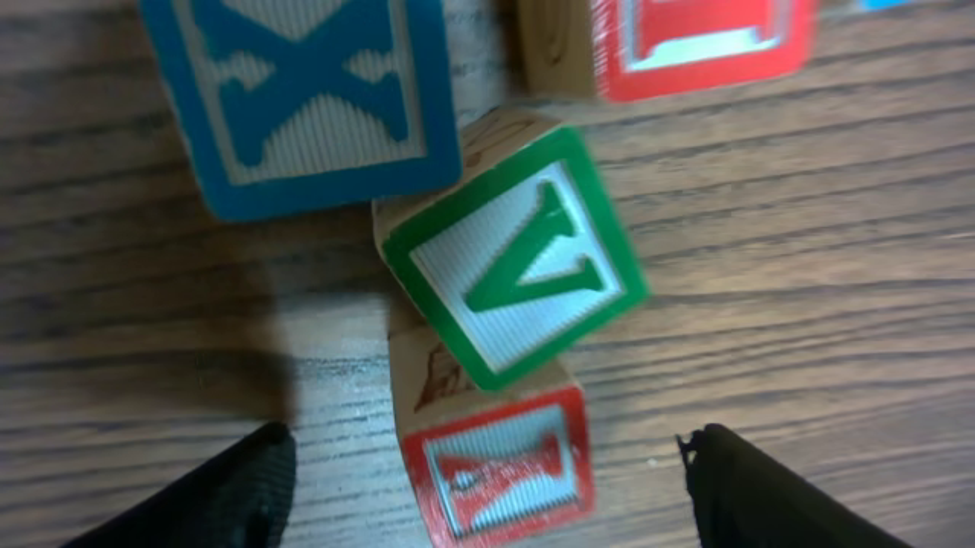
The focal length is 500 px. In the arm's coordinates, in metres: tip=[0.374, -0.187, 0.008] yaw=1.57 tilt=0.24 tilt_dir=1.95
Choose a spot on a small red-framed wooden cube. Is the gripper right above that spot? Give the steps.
Small red-framed wooden cube: at (492, 443)
Spot straight below the gripper: (484, 450)
Gap right in the image ≈ -0.002 m
Gap up in the image ≈ 0.013 m
Image right, in the arm's axes = (cos(yaw), sin(yaw)) = (cos(1.57), sin(1.57)) = (0.001, 1.000)
Image up, in the arm's axes = (-sin(yaw), cos(yaw)) = (-1.000, 0.001)
Move = gap right * image right + gap up * image up = -0.002 * (0.001, 1.000) + 0.013 * (-1.000, 0.001) = (-0.013, -0.002) m
New position = tip + move = (0.374, -0.187) + (-0.013, -0.002) = (0.361, -0.189) m
Length of the move = sqrt((-0.013)^2 + (-0.002)^2) = 0.013 m
Lined up (within 0.02 m)? 0.013 < 0.02, so yes
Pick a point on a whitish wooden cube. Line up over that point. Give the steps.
Whitish wooden cube: at (506, 250)
Spot straight below the gripper: (484, 450)
Gap right in the image ≈ -0.001 m
Gap up in the image ≈ 0.045 m
Image right, in the arm's axes = (cos(yaw), sin(yaw)) = (cos(1.57), sin(1.57)) = (0.001, 1.000)
Image up, in the arm's axes = (-sin(yaw), cos(yaw)) = (-1.000, 0.001)
Move = gap right * image right + gap up * image up = -0.001 * (0.001, 1.000) + 0.045 * (-1.000, 0.001) = (-0.045, -0.001) m
New position = tip + move = (0.374, -0.187) + (-0.045, -0.001) = (0.329, -0.188) m
Length of the move = sqrt((-0.045)^2 + (-0.001)^2) = 0.045 m
Lined up to begin with (within 0.02 m)? 0.045 >= 0.02, so no
